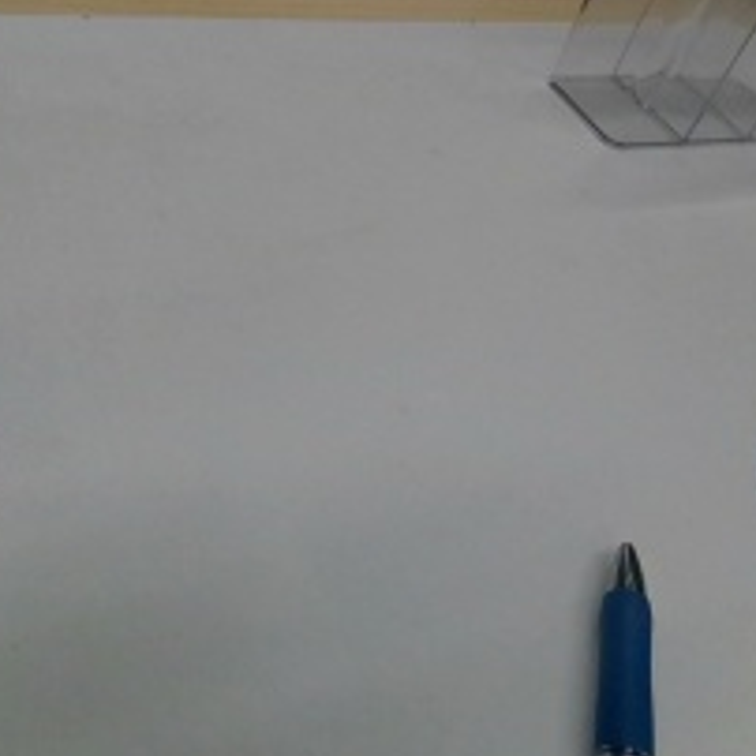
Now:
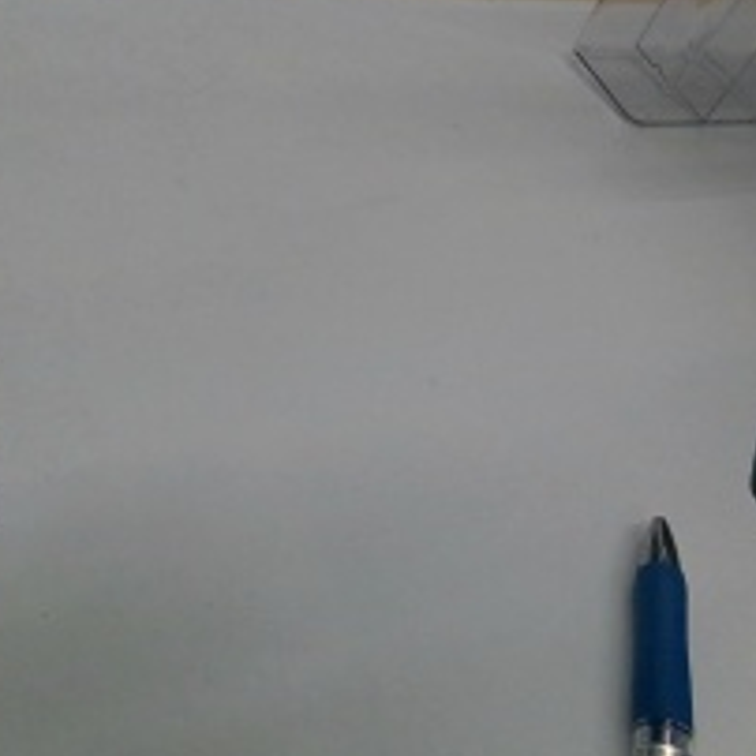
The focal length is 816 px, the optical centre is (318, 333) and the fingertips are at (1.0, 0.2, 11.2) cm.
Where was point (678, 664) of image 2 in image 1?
[641, 692]
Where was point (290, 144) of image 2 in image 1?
[270, 173]
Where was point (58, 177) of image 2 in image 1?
[42, 209]
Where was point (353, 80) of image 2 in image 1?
[334, 109]
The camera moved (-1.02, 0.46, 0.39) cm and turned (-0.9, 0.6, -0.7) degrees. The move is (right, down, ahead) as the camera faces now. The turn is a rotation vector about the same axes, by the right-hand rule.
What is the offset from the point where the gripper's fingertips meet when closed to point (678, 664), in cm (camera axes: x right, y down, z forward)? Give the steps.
Same point in image 1: (641, 692)
Lens distortion: small
Without the rotation = (641, 692) rotated by (0.9, -0.6, 0.7) degrees = (625, 679)
Disparity in x = 625 - 678 = -53 px
Pixels from centre = 625 - 318 = 307 px
Depth = (focal length * move right - pixels from centre * move ahead) / disparity = (816 * (-1.02) - 307 * 0.39) / (-53) = (-832.32 - 119.73) / (-53) = -952.05 / (-53) = 18.0 cm
Right of the camera = (x - centre x) * depth / focal length = (678 - 318) * 18.0 / 816 = 7.9 cm
Down from the camera = (y - centre y) * depth / focal length = (664 - 333) * 18.0 / 816 = 7.3 cm
From the fingertips = (right, down, depth) - fingertips = (7.9, 7.3, 18.0) - (1.0, 0.2, 11.2) = (6.9, 7.1, 6.8) cm
Is that point where the fingertips would close? no
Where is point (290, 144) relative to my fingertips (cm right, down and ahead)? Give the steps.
Same point in image 1: (270, 173)
Lens distortion: small
Without the rotation = (270, 173) rotated by (0.9, -0.6, 0.7) degrees = (263, 159)
Disparity in x = 263 - 290 = -27 px
Pixels from centre = 263 - 318 = -55 px
Depth = (focal length * move right - pixels from centre * move ahead) / disparity = (816 * (-1.02) - (-55) * 0.39) / (-27) = (-832.32 - (-21.45)) / (-27) = -810.87 / (-27) = 30.0 cm
Right of the camera = (x - centre x) * depth / focal length = (290 - 318) * 30.0 / 816 = -1.0 cm
Down from the camera = (y - centre y) * depth / focal length = (144 - 333) * 30.0 / 816 = -6.9 cm
From the fingertips = (right, down, depth) - fingertips = (-1.0, -6.9, 30.0) - (1.0, 0.2, 11.2) = (-2.0, -7.1, 18.8) cm
Is that point where the fingertips would close? no
